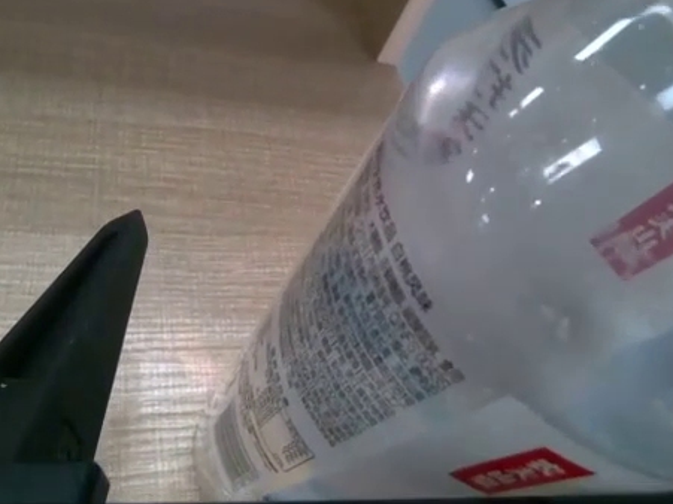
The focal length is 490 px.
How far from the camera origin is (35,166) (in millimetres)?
175

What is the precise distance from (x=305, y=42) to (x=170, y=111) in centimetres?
9.7

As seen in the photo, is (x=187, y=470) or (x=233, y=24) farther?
(x=233, y=24)

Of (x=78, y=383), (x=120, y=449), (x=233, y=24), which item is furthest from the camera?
(x=233, y=24)

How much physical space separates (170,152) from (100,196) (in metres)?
0.036

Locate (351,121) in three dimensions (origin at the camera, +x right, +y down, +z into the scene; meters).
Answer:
(0.007, -0.068, 0.254)

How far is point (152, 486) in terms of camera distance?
0.475 feet

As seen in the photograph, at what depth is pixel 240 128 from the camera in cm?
22.3

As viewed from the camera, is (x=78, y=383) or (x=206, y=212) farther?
(x=206, y=212)

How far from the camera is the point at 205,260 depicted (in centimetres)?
18.5

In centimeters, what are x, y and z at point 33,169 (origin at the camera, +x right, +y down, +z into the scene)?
(-11.5, -3.2, 17.4)

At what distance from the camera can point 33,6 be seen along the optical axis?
20.9cm

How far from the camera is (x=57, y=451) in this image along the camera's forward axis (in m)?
0.074

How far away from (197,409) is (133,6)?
198mm

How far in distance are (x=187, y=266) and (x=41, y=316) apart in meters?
0.099

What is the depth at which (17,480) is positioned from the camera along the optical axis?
59 mm

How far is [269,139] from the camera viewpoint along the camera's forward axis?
8.93 inches
